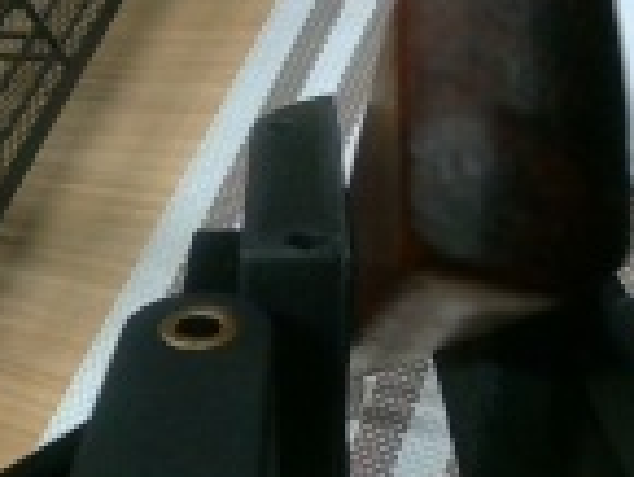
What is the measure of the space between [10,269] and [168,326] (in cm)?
23.1

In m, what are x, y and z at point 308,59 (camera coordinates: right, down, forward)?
(-0.003, -0.057, 0.297)

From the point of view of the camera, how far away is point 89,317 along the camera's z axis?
271mm

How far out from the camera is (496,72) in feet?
0.20

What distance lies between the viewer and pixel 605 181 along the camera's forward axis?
6.0 centimetres

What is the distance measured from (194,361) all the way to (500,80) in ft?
0.10

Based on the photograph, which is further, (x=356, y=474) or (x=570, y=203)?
(x=356, y=474)

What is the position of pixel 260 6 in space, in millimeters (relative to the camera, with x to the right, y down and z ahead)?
(-20, -80, 319)

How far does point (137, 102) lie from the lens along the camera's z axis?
12.34 inches

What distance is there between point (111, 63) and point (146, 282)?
98 millimetres

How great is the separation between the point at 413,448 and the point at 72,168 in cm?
15.2

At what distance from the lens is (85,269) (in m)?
0.28

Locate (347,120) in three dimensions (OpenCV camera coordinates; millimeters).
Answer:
(9, -35, 278)

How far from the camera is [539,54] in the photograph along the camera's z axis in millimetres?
60

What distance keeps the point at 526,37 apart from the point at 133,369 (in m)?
0.04

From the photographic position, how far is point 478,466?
3.35 inches

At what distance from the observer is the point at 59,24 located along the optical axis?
0.35 meters

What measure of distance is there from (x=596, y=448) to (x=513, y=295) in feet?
0.07

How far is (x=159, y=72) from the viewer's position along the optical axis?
12.53 inches
